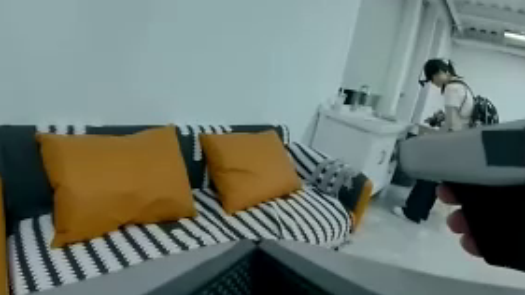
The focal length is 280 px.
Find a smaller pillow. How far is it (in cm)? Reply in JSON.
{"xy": [253, 167], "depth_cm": 127.8}
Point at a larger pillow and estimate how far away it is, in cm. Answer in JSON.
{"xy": [118, 178], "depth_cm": 84.7}
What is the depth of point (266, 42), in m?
1.52
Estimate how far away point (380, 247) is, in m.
1.92
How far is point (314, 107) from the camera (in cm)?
204.1
